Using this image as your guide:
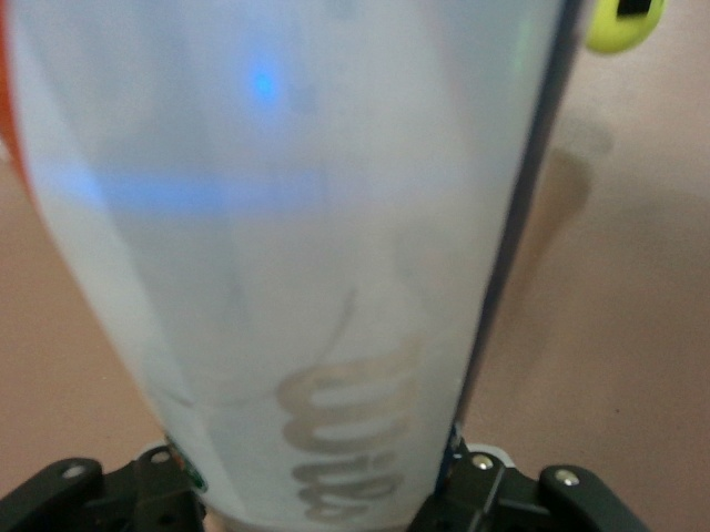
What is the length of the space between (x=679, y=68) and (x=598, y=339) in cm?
45.0

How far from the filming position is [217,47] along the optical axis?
9.0cm

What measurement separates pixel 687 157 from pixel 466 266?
0.326 m

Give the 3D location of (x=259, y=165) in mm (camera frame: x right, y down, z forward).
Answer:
(-23, -25, 101)

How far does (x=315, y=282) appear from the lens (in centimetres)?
11.1

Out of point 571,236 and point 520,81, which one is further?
point 571,236

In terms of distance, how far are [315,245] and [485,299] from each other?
18.0cm

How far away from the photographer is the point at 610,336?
24.6 cm

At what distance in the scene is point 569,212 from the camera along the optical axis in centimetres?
31.9

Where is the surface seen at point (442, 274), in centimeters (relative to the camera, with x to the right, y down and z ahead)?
(2.7, 0.1, 13.7)

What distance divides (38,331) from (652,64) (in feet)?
2.148

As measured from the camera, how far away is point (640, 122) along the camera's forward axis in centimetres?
41.4

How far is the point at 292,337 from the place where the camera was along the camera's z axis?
111mm

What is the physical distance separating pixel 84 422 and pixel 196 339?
5.18 inches

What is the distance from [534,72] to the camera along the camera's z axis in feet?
0.816

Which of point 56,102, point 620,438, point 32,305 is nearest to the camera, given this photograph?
point 56,102

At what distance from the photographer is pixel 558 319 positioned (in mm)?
253

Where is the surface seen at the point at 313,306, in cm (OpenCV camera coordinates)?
(-1.2, 0.9, 11.1)

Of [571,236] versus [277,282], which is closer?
[277,282]

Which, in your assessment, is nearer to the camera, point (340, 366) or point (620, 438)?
point (340, 366)

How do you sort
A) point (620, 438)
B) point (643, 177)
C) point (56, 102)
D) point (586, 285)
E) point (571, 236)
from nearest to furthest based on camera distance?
point (56, 102), point (620, 438), point (586, 285), point (571, 236), point (643, 177)

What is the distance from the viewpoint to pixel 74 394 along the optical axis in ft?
0.682

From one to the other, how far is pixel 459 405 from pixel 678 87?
476mm
